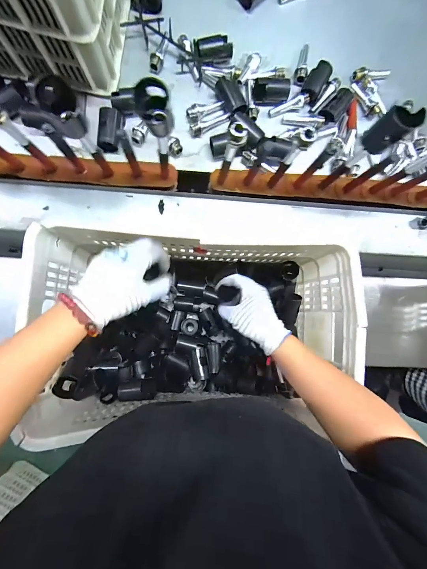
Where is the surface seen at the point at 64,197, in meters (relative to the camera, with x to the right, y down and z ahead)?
(-0.291, -0.171, 0.544)

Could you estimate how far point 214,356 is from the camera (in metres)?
0.636

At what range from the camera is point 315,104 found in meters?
0.563

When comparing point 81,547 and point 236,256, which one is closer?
point 81,547

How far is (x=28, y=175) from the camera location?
0.529 meters

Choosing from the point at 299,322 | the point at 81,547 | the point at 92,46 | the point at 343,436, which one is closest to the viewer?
the point at 81,547

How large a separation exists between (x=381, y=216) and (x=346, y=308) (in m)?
0.246

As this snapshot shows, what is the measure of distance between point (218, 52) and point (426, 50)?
47.9cm

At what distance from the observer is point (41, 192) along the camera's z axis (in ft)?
1.769

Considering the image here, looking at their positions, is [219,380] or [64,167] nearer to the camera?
[64,167]

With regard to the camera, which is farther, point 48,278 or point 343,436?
point 48,278

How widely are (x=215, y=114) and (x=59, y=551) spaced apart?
651 mm

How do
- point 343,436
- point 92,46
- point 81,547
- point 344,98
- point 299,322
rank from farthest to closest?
point 299,322 → point 344,98 → point 92,46 → point 343,436 → point 81,547

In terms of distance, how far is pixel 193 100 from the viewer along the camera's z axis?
1.865 feet

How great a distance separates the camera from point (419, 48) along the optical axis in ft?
2.068

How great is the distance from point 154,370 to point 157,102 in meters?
0.520

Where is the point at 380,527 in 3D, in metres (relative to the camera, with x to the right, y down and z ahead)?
(0.111, 0.162, 0.185)

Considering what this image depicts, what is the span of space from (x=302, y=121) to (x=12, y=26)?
0.512 m

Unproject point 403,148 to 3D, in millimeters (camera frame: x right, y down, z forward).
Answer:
(389, -278, 568)

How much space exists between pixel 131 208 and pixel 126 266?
0.230 meters

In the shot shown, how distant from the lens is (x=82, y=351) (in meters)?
0.546

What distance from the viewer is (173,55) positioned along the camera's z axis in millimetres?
556

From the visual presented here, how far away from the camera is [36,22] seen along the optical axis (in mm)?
411
